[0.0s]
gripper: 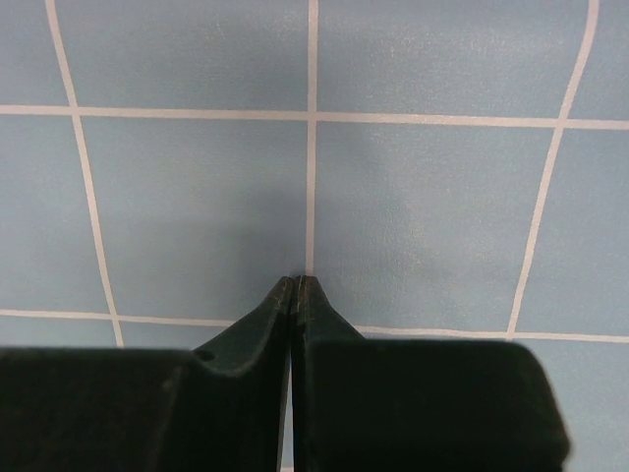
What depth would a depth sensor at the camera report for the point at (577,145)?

128 mm.

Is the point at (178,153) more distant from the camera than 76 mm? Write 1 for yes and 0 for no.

1

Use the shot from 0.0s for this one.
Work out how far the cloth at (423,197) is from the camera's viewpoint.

137 mm.

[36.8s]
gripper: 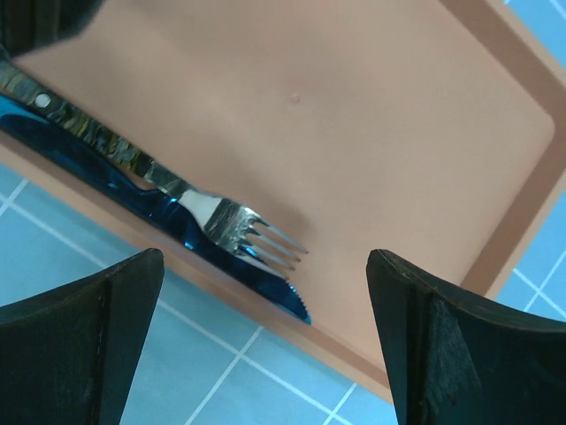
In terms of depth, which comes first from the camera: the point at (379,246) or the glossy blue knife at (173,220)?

The glossy blue knife at (173,220).

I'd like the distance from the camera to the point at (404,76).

211 mm.

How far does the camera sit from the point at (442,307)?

83 mm.

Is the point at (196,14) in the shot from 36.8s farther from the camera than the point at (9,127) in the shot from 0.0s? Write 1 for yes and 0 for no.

1

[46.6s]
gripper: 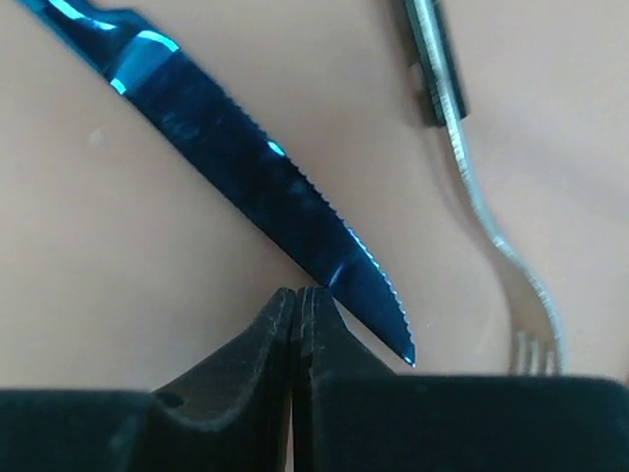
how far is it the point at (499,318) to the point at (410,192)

43 mm.

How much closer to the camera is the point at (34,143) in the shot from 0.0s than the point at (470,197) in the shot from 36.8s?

92 mm.

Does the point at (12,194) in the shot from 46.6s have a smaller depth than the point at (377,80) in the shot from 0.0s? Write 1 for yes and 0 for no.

0

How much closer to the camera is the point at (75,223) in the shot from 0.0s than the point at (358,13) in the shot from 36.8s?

56 mm.

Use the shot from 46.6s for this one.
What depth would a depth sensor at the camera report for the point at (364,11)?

141 mm.

